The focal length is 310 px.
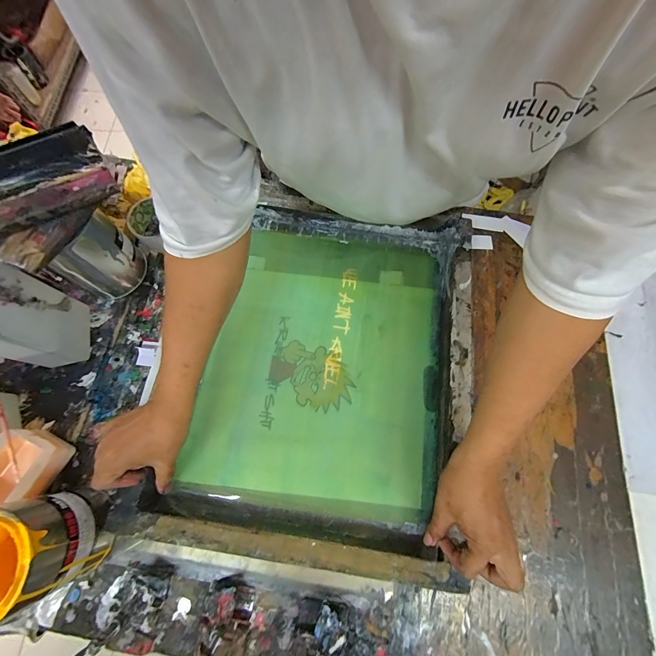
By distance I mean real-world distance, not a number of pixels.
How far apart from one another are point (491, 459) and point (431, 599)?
0.22m

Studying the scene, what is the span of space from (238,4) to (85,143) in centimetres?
32.1

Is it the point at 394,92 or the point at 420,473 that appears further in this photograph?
the point at 420,473

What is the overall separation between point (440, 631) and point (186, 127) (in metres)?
0.62

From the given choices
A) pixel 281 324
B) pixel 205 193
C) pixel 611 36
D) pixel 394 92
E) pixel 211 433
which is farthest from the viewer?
pixel 281 324

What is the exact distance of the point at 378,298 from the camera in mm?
541

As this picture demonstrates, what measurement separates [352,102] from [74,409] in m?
0.55

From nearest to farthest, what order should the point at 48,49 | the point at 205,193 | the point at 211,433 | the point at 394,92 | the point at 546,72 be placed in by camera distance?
the point at 546,72
the point at 394,92
the point at 205,193
the point at 211,433
the point at 48,49

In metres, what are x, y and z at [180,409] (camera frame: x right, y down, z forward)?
(-0.184, 0.101, 0.383)

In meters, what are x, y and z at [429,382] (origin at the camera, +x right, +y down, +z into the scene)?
(0.162, 0.087, 0.492)

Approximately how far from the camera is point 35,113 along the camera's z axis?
1609mm

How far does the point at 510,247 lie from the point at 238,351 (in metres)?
0.54

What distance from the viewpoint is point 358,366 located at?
50.3cm

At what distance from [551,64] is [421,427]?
0.42 m

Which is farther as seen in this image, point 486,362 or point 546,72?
point 486,362

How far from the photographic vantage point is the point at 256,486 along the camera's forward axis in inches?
17.42

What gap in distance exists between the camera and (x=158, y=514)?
39.8cm

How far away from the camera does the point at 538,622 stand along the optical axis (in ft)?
1.31

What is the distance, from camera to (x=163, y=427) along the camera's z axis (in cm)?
37.8

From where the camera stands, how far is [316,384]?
0.49 m

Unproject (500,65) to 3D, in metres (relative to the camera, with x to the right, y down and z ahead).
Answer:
(0.111, -0.169, 0.198)

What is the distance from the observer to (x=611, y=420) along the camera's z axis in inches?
18.81

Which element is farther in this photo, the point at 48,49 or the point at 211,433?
the point at 48,49
